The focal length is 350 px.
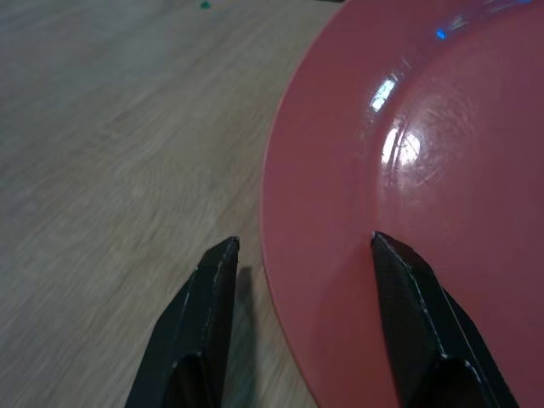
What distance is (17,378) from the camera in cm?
10.6

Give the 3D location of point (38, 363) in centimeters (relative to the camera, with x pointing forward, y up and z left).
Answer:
(10.9, -5.0, 7.4)

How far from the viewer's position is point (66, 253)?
0.13 meters

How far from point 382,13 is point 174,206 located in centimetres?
11.2

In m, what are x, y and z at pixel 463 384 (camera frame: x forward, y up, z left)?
(0.065, -0.034, -0.036)

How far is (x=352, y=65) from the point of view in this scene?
124 millimetres

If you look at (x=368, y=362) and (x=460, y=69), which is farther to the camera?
(x=460, y=69)

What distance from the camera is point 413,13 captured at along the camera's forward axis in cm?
12.8

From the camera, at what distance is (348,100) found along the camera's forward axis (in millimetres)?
123

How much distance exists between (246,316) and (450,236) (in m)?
0.07

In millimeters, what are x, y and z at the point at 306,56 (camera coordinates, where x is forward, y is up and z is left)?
(121, 52, -11)

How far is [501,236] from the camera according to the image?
106 millimetres

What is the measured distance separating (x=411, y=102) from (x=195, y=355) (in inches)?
4.40

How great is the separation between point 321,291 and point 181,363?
4.3cm

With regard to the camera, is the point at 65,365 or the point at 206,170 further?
the point at 206,170

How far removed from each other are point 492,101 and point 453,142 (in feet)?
0.07

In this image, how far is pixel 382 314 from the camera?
96mm

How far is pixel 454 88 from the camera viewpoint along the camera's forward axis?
0.13m

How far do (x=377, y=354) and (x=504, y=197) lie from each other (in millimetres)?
66

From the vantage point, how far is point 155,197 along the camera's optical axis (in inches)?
6.05
